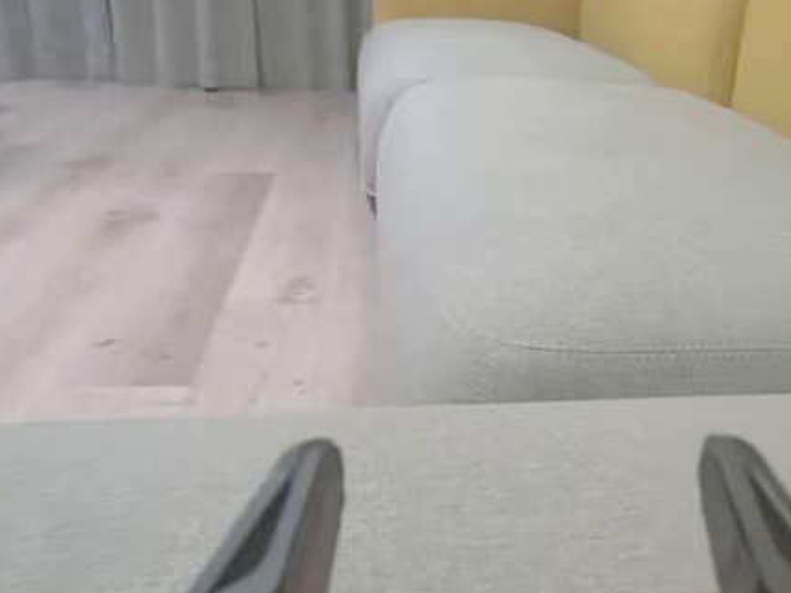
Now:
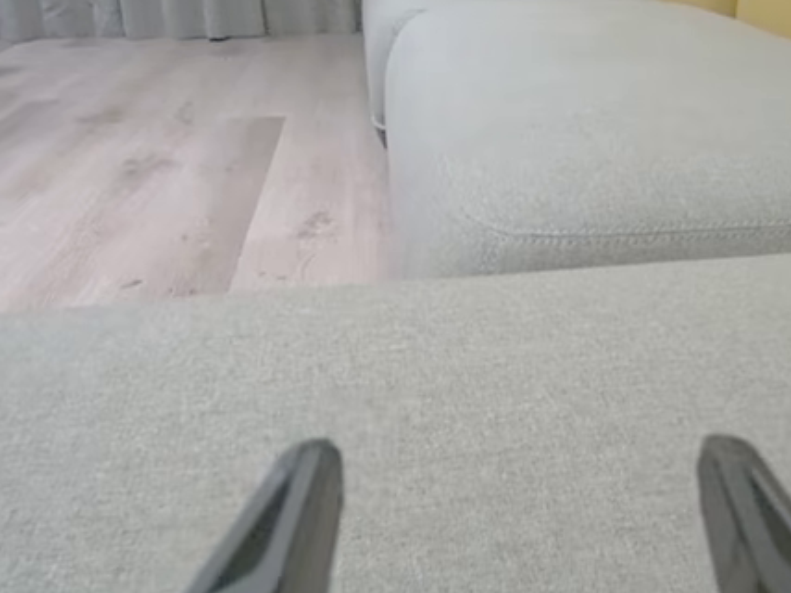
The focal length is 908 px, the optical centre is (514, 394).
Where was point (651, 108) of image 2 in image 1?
[654, 211]
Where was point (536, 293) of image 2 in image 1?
[539, 443]
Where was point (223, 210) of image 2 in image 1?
[204, 269]
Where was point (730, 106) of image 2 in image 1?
[736, 214]
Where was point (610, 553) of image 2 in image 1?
out of view
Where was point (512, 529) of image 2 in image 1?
out of view
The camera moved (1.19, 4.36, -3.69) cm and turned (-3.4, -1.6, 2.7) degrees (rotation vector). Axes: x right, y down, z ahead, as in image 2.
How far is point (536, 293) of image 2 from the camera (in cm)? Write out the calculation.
Match in image 1: (539, 443)
Lens distortion: small
Corrected for the turn = (539, 443) rotated by (3.4, 1.6, -2.7) degrees = (565, 387)
Parallax in y = 387 − 293 = 94 px
Pixels from centre = 387 − 394 = -7 px
Depth = (focal length × move down − pixels from centre × move ahead) / parallax = (908 × 4.36 − (-7) × (-3.69)) / 94 = (3958.88 − 25.83) / 94 = 3933.05 / 94 = 41.8 cm
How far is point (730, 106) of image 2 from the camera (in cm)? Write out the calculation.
Match in image 1: (736, 214)
Lens distortion: small
Corrected for the turn = (736, 214) rotated by (3.4, 1.6, -2.7) degrees = (756, 145)
Parallax in y = 145 − 106 = 39 px
Pixels from centre = 145 − 394 = -249 px
Depth = (focal length × move down − pixels from centre × move ahead) / parallax = (908 × 4.36 − (-249) × (-3.69)) / 39 = (3958.88 − 918.81) / 39 = 3040.07 / 39 = 78.0 cm
